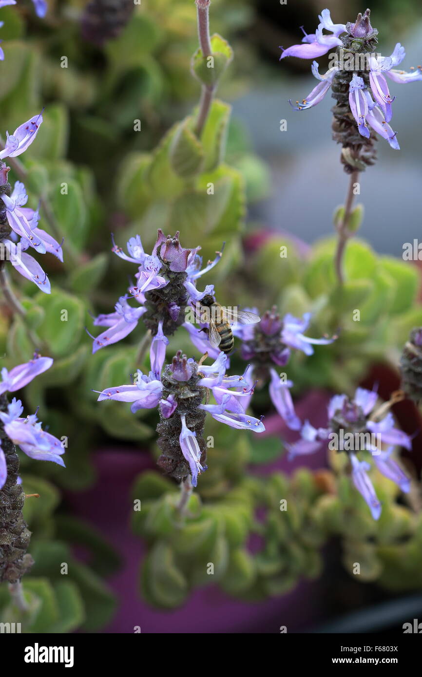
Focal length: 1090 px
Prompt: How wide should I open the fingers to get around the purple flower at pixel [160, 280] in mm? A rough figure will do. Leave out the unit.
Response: 31

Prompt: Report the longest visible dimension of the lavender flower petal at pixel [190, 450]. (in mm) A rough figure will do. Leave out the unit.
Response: 15

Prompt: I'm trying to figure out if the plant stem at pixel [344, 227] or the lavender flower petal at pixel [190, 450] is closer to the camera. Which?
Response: lavender flower petal

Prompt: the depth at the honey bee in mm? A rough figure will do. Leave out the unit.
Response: 249

